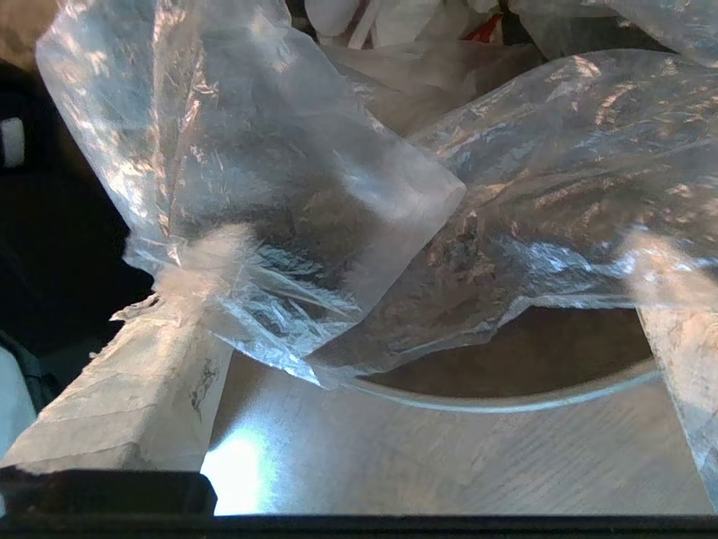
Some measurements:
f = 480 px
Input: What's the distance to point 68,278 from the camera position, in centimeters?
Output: about 42.5 cm
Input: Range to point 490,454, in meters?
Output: about 0.588 m
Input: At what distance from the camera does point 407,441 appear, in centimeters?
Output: about 62.5 cm
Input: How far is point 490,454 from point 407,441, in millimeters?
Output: about 107 mm
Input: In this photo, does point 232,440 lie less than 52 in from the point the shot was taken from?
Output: yes
